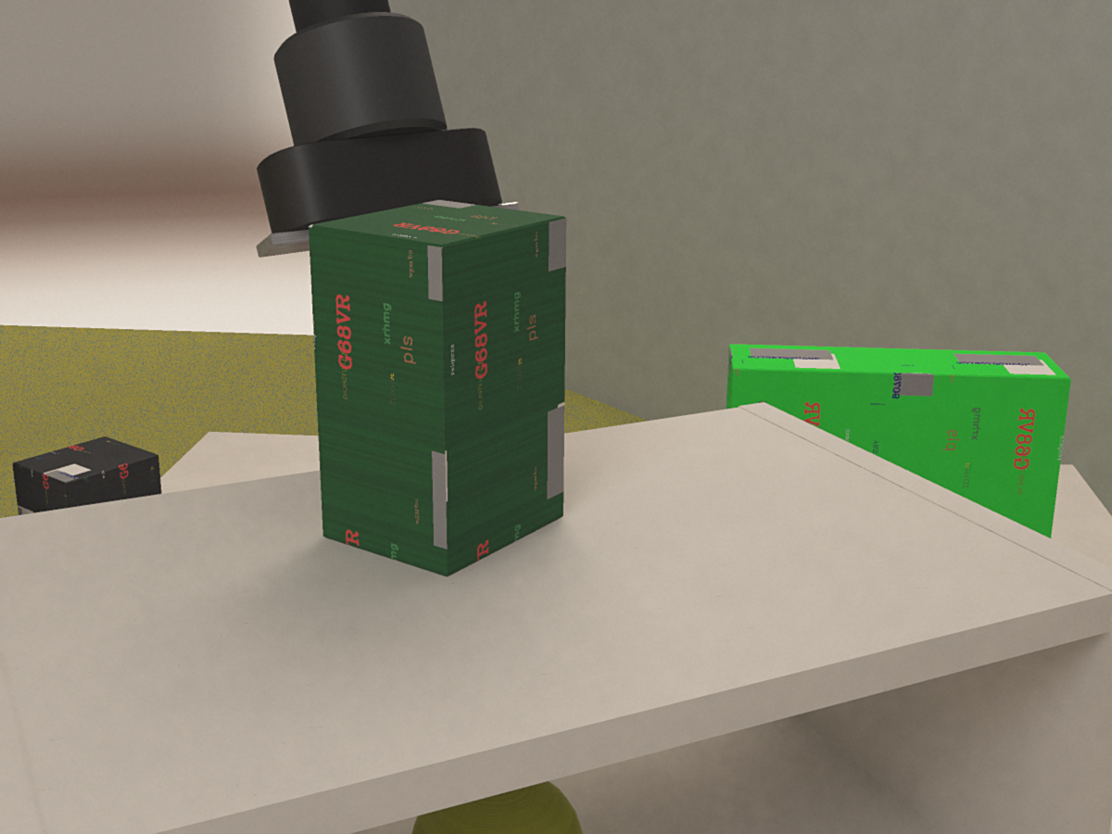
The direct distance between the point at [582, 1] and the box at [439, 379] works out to 431.5 cm.
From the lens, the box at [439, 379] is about 49.4 cm away.
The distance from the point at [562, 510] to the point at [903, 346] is 335.6 cm.
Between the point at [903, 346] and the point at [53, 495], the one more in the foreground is the point at [53, 495].
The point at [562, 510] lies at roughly 57.3 cm from the camera.
